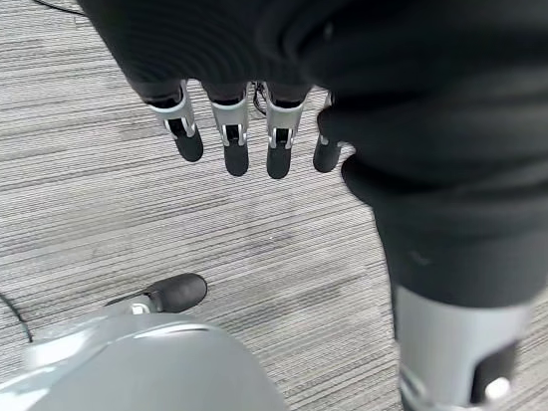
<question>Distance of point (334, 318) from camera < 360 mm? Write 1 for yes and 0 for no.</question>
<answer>0</answer>
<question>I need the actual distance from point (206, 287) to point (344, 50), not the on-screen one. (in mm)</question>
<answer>Roughly 612 mm.</answer>
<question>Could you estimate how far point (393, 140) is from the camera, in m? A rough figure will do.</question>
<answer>Roughly 0.06 m.</answer>
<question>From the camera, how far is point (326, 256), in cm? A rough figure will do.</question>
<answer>Roughly 68 cm.</answer>
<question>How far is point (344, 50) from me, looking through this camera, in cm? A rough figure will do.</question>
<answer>Roughly 6 cm.</answer>
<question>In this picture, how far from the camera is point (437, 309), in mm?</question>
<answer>Roughly 66 mm.</answer>
